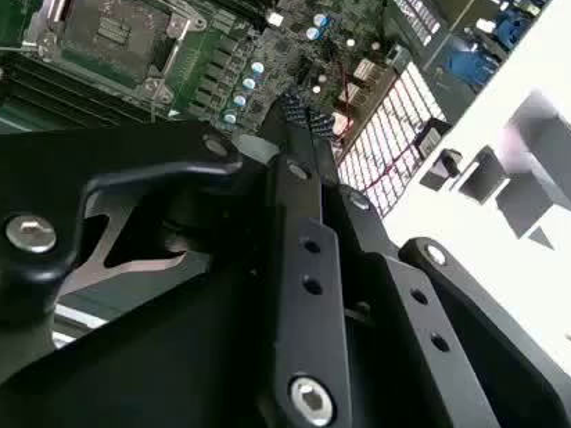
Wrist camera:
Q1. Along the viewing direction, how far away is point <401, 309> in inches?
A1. 3.5

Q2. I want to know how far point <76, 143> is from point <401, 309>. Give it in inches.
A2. 2.4

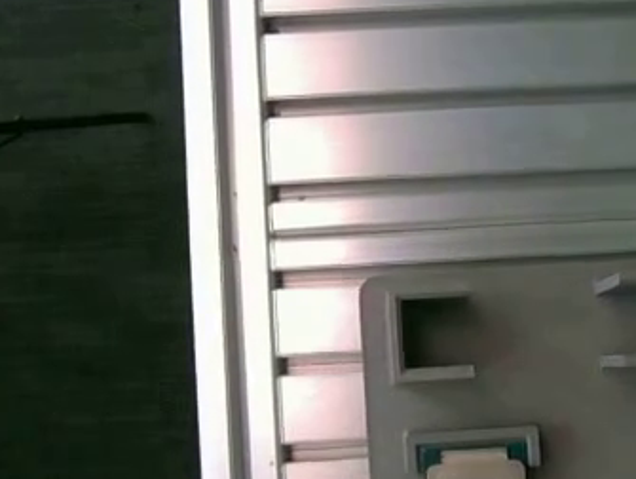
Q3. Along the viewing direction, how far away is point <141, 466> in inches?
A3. 47.2

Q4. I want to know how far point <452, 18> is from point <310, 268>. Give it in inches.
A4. 5.3

